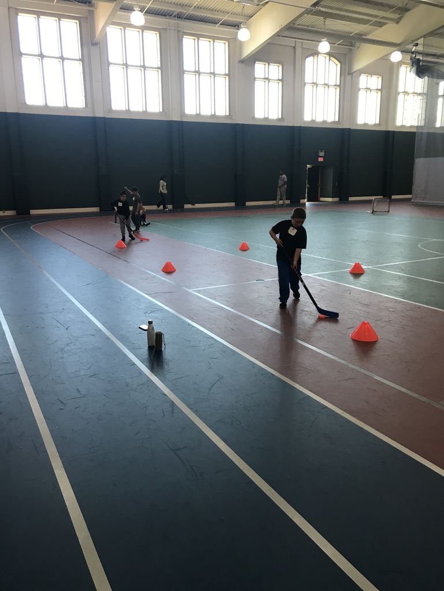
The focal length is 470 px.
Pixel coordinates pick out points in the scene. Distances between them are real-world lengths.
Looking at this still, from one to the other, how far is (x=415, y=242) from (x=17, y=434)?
13.1 m

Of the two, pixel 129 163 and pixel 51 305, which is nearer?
pixel 51 305

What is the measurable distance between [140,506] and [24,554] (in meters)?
0.71

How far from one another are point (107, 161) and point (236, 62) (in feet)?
32.2

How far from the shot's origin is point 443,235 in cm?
1551

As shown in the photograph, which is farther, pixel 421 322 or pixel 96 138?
pixel 96 138

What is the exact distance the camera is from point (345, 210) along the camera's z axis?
2659 centimetres

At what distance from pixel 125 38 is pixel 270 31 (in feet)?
25.2

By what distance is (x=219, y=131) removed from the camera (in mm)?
28281

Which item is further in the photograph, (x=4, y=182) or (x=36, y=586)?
(x=4, y=182)

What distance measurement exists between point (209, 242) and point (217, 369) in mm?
9866

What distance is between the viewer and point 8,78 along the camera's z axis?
22.6 m

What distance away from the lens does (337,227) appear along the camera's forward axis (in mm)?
18438

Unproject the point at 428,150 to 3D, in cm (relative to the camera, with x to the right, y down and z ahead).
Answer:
(1255, -883, 2828)

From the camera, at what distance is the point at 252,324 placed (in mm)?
6711

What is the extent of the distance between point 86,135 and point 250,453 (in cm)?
2460

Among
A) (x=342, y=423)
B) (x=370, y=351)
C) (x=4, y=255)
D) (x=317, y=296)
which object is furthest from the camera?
(x=4, y=255)

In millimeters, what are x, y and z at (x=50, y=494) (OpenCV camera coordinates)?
(-1159, 1347, 3150)

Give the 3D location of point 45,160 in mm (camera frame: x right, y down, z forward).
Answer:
(-9188, -7046, 24312)

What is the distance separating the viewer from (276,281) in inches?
370

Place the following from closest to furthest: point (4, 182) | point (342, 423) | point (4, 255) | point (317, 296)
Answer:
point (342, 423) → point (317, 296) → point (4, 255) → point (4, 182)

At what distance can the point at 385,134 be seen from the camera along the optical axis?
113 ft

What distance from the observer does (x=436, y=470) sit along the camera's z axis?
337 centimetres
